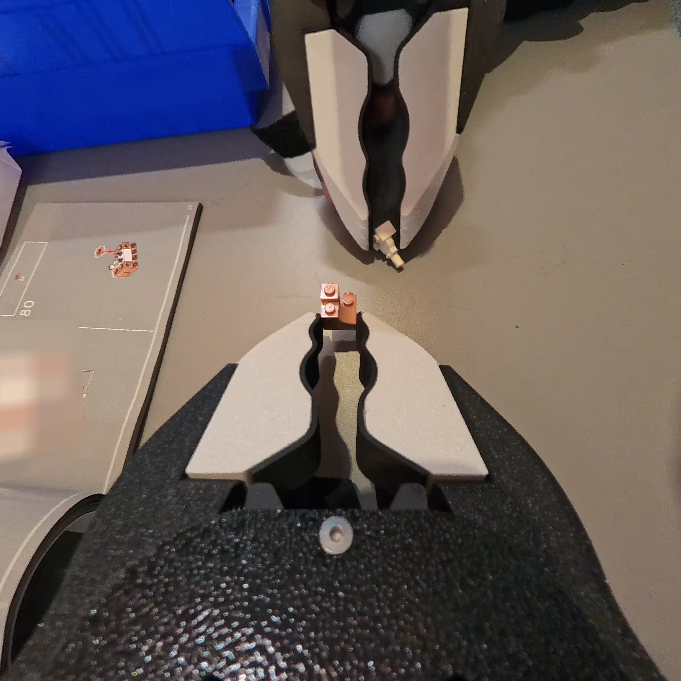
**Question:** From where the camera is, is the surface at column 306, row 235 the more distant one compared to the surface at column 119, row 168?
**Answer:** nope

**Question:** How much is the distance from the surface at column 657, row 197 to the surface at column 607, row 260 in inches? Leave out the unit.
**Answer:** 2.2

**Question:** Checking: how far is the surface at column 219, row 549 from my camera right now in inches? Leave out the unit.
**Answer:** 1.9

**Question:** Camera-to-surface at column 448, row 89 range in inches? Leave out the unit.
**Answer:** 4.9

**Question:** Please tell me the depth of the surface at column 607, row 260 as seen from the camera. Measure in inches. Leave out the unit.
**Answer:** 6.3

